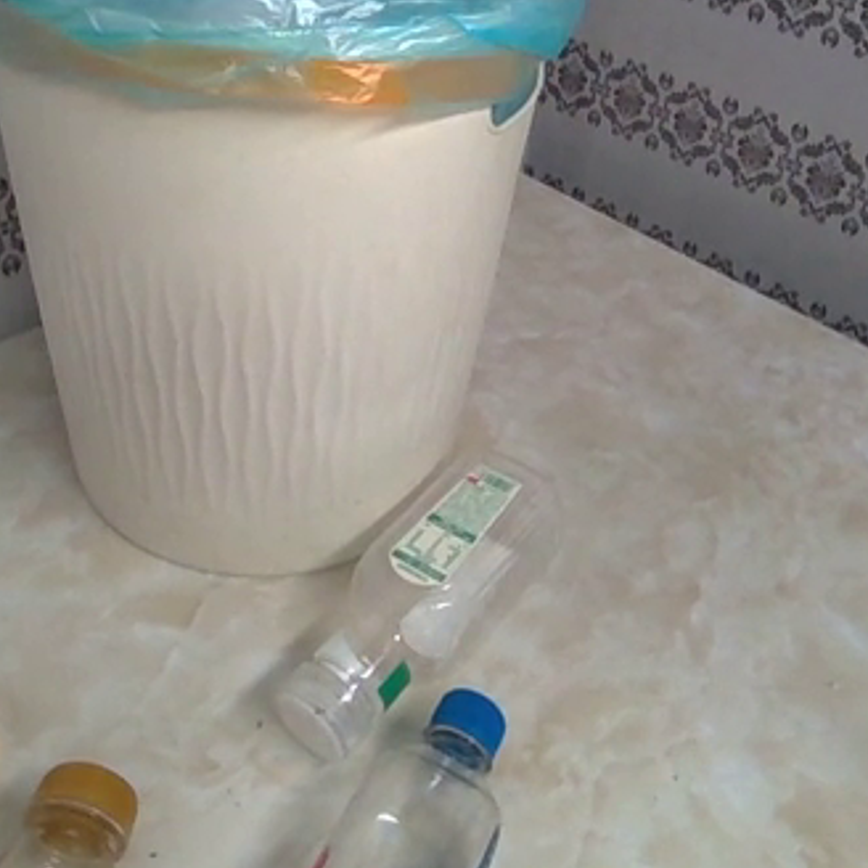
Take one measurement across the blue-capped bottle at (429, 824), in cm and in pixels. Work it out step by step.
Real size ≈ 6.1 cm
Edges: (362, 785), (490, 860)
Size in the image = √((490 − 362)² + (860 − 785)²) = 148 px
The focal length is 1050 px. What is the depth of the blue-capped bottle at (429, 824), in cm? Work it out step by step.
Depth = focal length × real size ÷ size in the image = 1050 × 6.1 ÷ 148 = 43.3 cm
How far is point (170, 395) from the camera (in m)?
0.460
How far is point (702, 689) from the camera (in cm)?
49.4
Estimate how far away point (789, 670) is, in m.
0.506
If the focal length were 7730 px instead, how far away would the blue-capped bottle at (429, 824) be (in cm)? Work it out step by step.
Depth = focal length × real size ÷ size in the image = 7730 × 6.1 ÷ 148 = 318.6 cm
